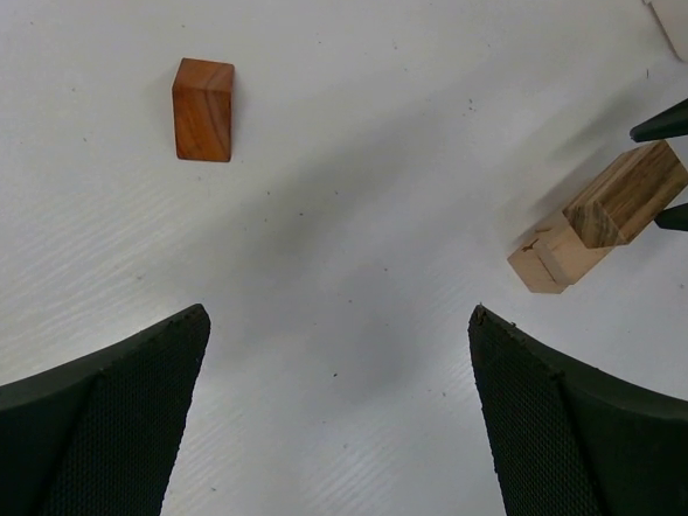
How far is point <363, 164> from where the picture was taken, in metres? about 0.286 m
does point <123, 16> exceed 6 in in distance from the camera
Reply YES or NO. YES
